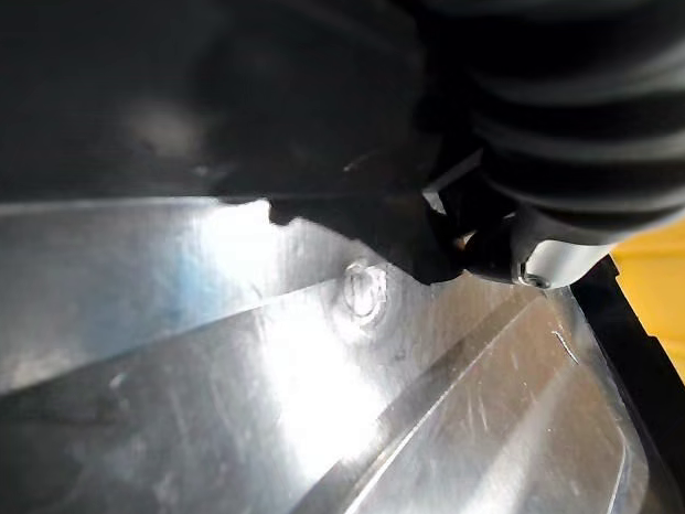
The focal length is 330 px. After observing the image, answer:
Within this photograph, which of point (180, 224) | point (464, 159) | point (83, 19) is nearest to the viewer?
point (83, 19)

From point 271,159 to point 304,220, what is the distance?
0.048 feet

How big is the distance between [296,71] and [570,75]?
33 mm

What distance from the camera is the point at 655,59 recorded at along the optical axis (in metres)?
0.03

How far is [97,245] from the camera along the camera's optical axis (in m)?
0.04

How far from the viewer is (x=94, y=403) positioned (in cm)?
4.0

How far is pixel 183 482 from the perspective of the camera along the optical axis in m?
0.04

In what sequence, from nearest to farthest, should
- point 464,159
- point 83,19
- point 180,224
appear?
point 83,19
point 180,224
point 464,159

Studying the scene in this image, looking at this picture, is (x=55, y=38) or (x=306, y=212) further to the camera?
(x=306, y=212)

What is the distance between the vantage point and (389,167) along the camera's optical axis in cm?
7.1

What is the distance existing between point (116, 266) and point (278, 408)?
31mm

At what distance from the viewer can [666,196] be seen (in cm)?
4.1

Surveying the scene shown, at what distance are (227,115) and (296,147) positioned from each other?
0.01 m

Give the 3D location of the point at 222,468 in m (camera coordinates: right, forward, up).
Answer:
(-0.016, 0.044, -0.028)

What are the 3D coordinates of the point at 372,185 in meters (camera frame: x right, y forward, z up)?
(0.007, 0.075, 0.016)

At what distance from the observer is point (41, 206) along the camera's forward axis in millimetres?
43

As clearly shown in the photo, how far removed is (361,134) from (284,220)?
21 mm

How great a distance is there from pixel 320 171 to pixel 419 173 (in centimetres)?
2.7

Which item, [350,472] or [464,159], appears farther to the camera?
[464,159]

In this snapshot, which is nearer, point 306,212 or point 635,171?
point 635,171

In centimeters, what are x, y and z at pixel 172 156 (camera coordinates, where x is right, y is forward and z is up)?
(-2.4, 4.8, 1.4)

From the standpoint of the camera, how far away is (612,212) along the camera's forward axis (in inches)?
1.83

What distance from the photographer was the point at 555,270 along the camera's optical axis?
0.07 meters
